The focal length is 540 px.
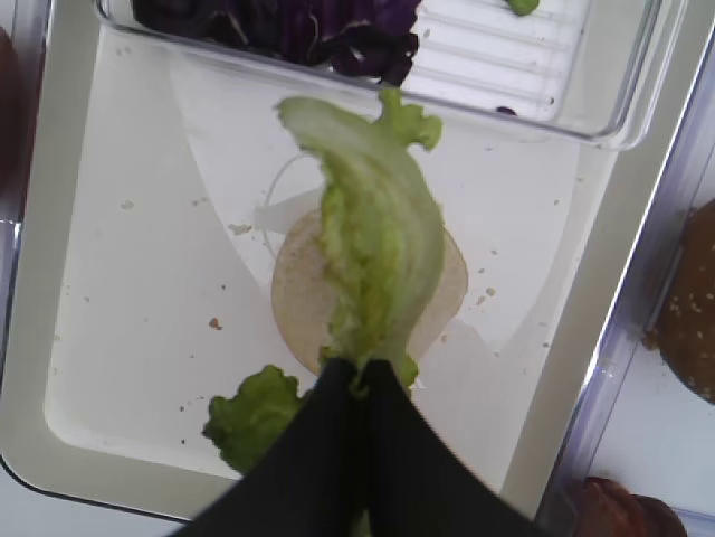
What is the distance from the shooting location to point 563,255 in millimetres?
258

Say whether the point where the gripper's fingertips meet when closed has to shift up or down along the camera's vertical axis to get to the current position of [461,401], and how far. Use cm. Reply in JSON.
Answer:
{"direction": "down", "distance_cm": 4.1}

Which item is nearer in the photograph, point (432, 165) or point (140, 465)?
point (432, 165)

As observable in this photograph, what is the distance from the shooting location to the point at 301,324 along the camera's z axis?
9.71 inches

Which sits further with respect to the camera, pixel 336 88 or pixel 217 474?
pixel 217 474

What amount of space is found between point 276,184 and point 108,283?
9.1 centimetres

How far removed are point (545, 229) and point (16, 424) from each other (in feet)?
0.863

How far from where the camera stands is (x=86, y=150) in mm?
242

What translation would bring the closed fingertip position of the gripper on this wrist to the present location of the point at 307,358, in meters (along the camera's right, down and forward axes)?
(-0.024, 0.016, 0.132)

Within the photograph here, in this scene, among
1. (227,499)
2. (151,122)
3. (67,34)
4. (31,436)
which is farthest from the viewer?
(31,436)

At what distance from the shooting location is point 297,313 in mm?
246

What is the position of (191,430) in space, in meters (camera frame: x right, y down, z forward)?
(-0.083, 0.088, 0.271)

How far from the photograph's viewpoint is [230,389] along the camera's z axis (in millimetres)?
267

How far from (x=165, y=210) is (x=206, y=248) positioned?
0.024 metres

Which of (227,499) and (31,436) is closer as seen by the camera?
(227,499)

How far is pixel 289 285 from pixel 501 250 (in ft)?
0.327

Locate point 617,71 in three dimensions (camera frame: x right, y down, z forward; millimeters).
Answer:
(112, -79, 241)

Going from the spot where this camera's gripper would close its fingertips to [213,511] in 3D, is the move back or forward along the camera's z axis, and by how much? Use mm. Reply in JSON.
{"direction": "back", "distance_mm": 53}

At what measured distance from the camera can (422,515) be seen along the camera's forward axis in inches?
2.57

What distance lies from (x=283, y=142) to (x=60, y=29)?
95mm

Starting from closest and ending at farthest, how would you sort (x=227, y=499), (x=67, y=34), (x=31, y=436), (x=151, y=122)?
(x=227, y=499) < (x=67, y=34) < (x=151, y=122) < (x=31, y=436)

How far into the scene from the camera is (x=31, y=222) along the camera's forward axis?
0.230 metres

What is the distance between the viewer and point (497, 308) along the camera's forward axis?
26.2 cm

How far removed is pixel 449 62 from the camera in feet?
0.775

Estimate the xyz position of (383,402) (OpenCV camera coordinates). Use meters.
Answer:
(0.004, 0.026, 0.096)

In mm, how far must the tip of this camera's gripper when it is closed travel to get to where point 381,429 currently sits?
32

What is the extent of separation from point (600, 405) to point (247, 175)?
207 millimetres
